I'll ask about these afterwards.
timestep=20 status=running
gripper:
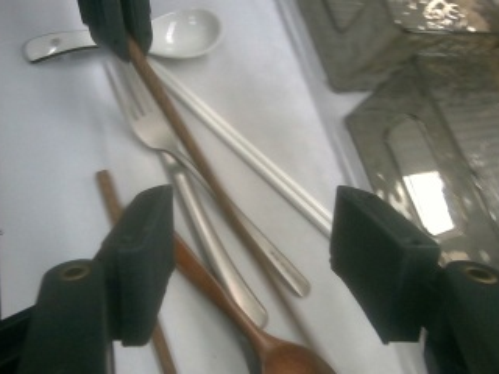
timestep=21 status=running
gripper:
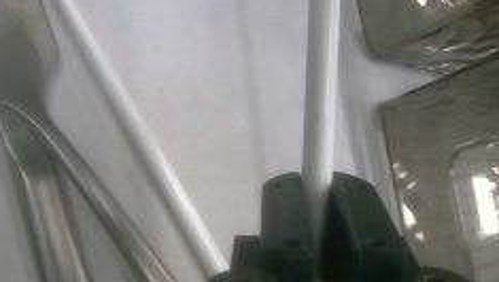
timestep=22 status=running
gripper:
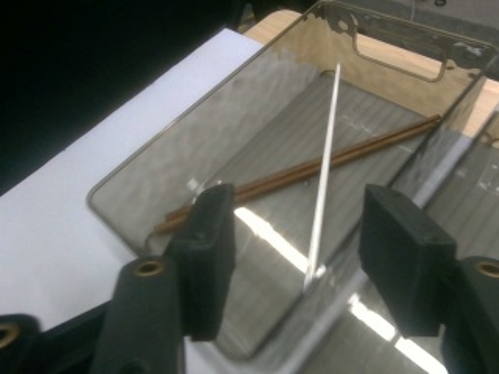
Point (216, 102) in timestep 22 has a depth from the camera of 27.2 centimetres.
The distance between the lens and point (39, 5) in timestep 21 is 13.5 centimetres.
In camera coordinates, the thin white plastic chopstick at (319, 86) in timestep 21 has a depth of 9.3 centimetres.
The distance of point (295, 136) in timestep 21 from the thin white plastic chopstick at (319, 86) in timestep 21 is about 9.4 centimetres.
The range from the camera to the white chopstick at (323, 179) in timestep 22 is 27.7 centimetres.
